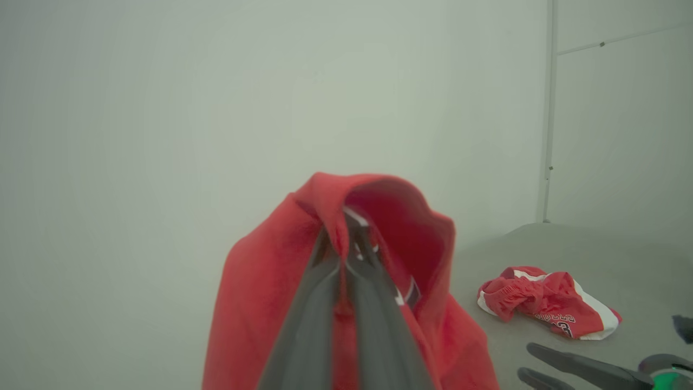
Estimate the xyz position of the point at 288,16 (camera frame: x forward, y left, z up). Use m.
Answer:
(0.523, 0.122, 0.385)

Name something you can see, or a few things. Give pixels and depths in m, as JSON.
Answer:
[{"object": "grey seat", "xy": [595, 255], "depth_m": 0.748}]

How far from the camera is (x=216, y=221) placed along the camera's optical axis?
0.508 m

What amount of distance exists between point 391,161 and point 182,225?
544 millimetres

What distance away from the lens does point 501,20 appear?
2.922 ft

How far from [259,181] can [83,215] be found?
0.284 m

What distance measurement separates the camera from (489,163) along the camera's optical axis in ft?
3.487

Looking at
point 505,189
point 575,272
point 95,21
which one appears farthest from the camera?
point 505,189

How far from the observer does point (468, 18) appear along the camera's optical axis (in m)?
0.842

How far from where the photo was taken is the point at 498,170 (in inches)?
43.09

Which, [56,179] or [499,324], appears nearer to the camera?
[56,179]

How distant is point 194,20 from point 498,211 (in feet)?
4.021

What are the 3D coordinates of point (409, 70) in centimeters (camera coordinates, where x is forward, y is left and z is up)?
(74.0, -17.1, 38.6)

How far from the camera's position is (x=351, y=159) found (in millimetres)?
682

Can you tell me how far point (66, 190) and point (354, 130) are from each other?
55.6 centimetres

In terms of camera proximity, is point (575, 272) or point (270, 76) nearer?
point (270, 76)

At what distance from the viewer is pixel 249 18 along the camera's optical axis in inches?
18.94

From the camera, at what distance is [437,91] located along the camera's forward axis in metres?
0.827
